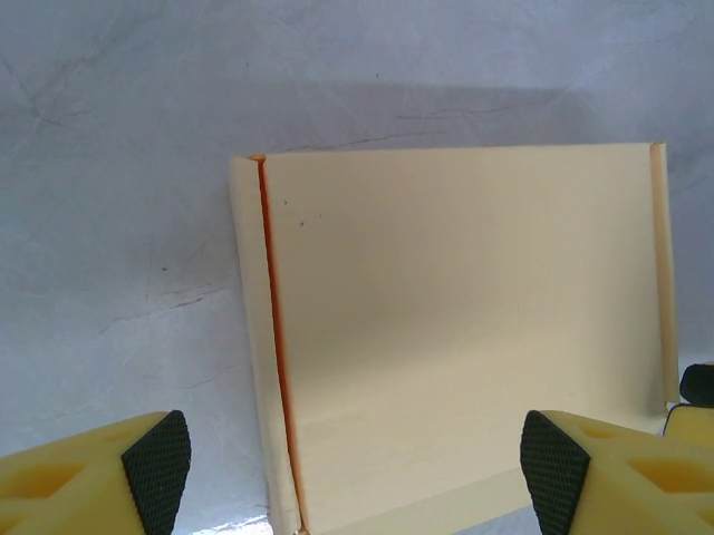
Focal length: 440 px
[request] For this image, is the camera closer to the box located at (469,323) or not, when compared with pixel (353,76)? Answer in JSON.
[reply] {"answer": true}
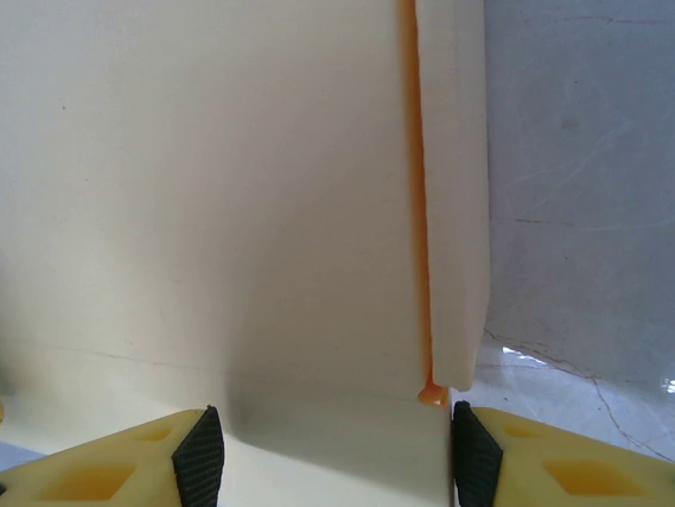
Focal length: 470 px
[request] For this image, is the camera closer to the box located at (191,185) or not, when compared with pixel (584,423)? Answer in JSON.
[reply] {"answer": true}
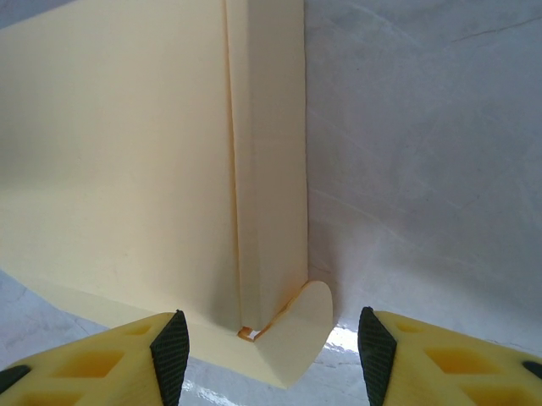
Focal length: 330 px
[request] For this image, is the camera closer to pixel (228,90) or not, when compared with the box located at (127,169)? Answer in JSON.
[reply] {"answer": true}
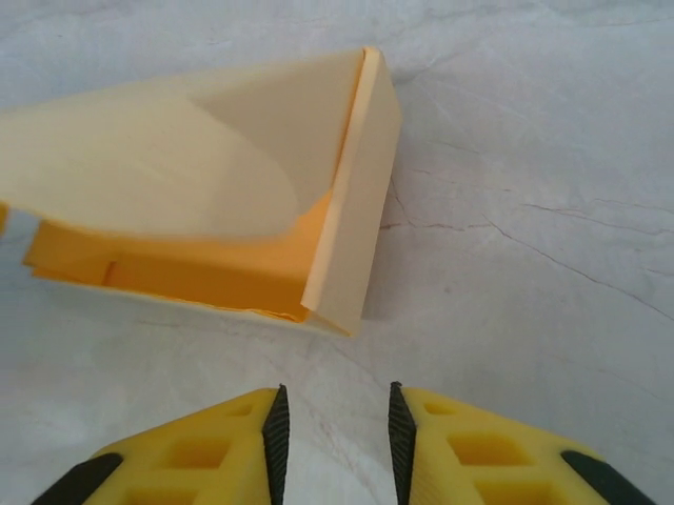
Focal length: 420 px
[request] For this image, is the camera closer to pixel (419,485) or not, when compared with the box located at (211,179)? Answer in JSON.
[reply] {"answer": true}
